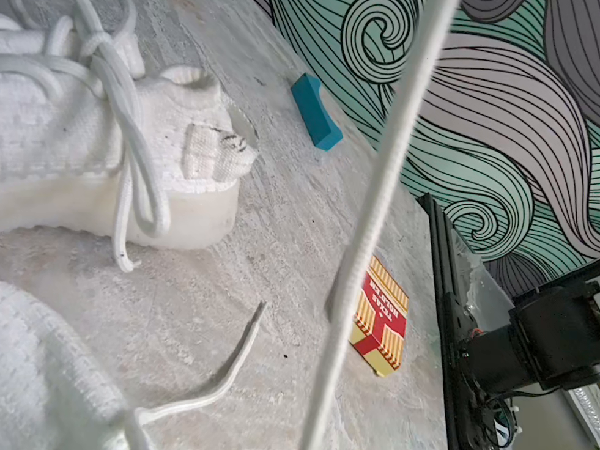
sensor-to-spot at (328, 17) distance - 60.1 cm
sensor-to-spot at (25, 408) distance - 12.9 cm
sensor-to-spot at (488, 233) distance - 73.9 cm
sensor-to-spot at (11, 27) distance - 16.1 cm
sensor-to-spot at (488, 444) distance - 39.1 cm
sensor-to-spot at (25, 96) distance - 14.9 cm
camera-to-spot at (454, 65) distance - 60.6 cm
